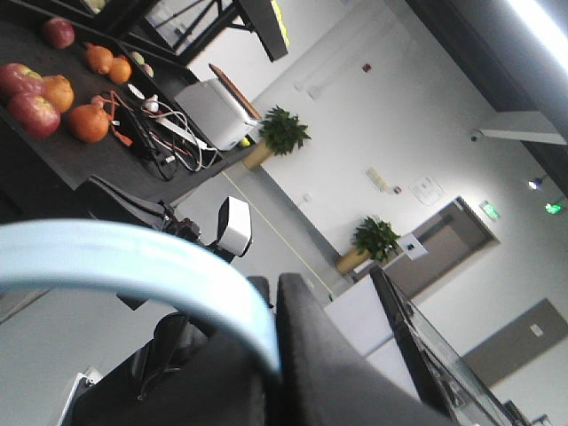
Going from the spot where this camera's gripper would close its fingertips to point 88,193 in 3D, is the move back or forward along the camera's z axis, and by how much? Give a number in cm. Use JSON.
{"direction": "forward", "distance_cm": 28.7}

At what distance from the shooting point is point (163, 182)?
142.7 cm

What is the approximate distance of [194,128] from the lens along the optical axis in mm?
2084

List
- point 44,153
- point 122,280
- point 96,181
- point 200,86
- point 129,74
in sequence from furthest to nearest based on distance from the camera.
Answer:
point 200,86
point 129,74
point 44,153
point 96,181
point 122,280

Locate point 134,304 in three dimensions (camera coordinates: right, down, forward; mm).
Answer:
(-191, 151, 608)

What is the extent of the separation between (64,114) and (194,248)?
1.194m

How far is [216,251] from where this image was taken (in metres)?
0.474

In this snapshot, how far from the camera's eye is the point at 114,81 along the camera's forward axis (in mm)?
1726

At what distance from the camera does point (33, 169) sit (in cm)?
84.4

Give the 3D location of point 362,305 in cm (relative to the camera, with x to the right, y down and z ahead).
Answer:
(62.3, 77.3, 307.9)

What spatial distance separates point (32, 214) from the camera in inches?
33.58

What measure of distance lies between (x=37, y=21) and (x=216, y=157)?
88.2 centimetres

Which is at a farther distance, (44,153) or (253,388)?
(44,153)

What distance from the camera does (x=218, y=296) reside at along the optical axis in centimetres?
7.9

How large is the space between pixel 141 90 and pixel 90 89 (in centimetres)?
46.6

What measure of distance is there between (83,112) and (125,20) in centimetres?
102.5

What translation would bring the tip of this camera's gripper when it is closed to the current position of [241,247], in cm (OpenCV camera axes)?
(-3.3, 2.5, 34.0)

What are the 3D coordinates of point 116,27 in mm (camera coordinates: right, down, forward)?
(-687, -739, 1940)

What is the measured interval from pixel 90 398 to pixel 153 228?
30.7 cm

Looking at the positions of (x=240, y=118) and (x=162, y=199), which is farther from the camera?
(x=240, y=118)

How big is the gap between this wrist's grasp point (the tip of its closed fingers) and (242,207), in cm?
39.0

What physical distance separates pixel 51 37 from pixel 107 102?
28.5 centimetres

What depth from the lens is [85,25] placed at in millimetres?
1867

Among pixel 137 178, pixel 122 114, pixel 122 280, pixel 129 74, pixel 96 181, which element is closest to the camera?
pixel 122 280

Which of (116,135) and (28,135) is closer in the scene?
(28,135)

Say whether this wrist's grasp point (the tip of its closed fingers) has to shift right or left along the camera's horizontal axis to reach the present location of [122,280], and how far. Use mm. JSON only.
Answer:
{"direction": "left", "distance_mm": 24}

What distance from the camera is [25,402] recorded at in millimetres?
1569
